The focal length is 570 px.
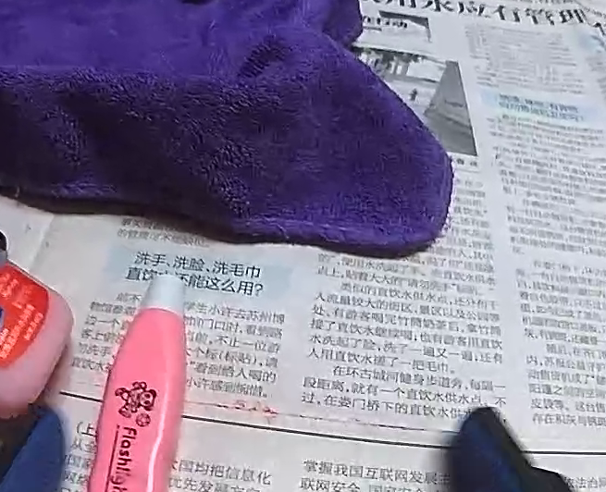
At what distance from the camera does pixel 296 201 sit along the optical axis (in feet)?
0.49

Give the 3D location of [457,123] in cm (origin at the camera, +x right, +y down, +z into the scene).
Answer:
(5.3, -4.2, 18.8)

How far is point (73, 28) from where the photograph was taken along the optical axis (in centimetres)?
20.9

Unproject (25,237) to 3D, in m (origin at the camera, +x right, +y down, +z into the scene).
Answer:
(-0.077, -0.003, 0.146)

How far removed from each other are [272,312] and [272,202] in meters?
0.03

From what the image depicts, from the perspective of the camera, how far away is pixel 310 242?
15.1 cm

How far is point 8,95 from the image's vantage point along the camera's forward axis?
13.5cm

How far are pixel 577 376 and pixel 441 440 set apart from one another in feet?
0.14

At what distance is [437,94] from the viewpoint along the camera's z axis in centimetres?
19.8

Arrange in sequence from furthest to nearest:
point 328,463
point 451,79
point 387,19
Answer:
point 387,19
point 451,79
point 328,463

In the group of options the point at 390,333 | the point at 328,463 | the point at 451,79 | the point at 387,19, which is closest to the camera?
the point at 328,463

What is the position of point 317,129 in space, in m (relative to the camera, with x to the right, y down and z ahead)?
(0.004, -0.030, 0.144)

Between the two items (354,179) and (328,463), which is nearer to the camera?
(328,463)

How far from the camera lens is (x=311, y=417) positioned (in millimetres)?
120

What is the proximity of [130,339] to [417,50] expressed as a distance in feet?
0.54

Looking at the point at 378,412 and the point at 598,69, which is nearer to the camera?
the point at 378,412

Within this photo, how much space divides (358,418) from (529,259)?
7.0cm

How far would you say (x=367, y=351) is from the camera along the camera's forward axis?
13.2cm

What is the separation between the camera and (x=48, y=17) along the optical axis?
0.706 ft

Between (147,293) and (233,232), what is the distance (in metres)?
0.03

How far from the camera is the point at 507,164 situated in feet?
0.58

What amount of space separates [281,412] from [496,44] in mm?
185
